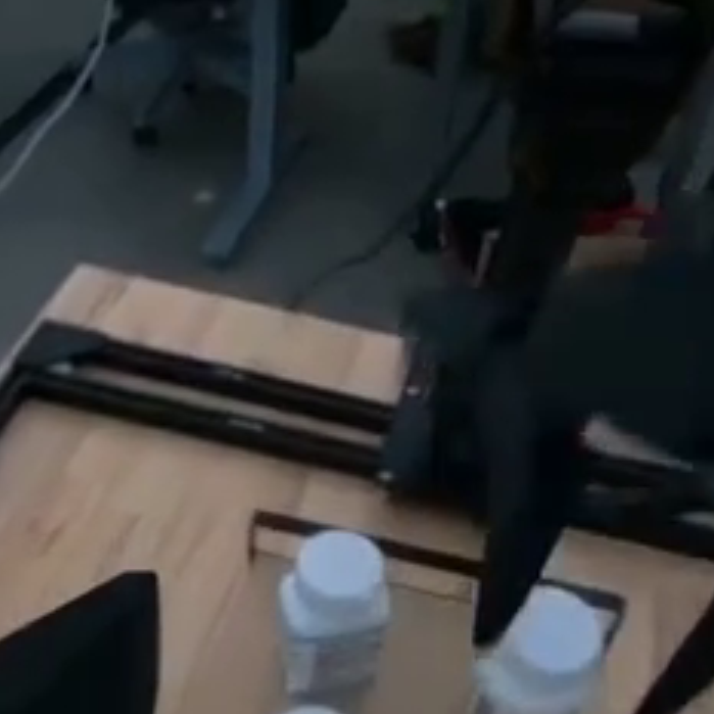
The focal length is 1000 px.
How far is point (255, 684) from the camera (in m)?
0.493
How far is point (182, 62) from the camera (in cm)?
317.5
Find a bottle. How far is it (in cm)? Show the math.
Position in the image: (540, 666)
Opposite edges: (483, 659), (578, 709)
Span in the image = sqrt((578 - 483)**2 + (709 - 659)**2) = 107 px
True span ~ 4.6 cm
Depth = focal length * true span / span in the image = 1000 * 4.6 / 107 = 43.0 cm
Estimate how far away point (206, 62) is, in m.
3.136
